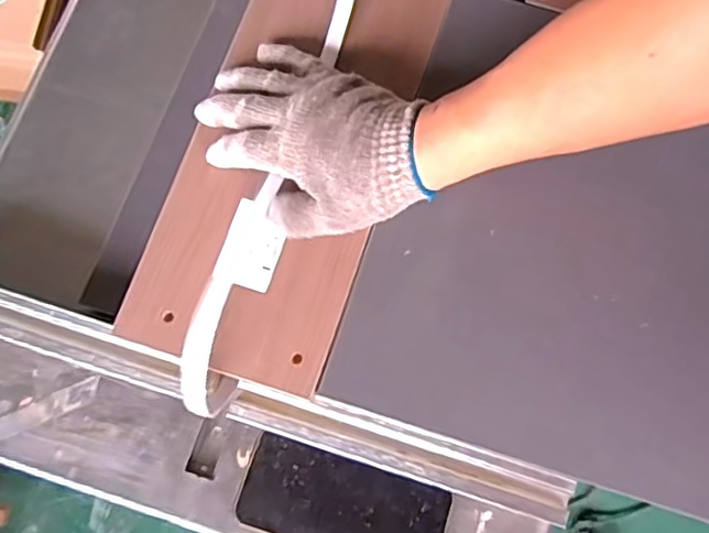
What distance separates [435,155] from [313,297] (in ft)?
0.46

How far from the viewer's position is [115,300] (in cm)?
55.6

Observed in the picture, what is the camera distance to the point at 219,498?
1.759 feet

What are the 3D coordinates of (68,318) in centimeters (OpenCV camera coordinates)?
(-20.6, 3.6, 52.0)

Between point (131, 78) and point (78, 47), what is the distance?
56 mm

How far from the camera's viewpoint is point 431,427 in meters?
0.45

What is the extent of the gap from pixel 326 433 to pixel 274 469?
6.6 centimetres

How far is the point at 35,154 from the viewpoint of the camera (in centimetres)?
60.1

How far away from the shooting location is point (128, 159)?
585 mm

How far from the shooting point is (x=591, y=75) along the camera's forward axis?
1.006 feet

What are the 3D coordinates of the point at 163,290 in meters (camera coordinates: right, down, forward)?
(-0.133, 0.015, 0.492)

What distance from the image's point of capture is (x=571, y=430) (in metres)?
0.44

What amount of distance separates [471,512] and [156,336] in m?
0.27

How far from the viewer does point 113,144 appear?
589 mm

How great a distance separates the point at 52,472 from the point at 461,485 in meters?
0.33

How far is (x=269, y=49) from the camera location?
19.26 inches

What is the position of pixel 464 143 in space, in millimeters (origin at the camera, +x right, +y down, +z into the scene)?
(69, -76, 387)
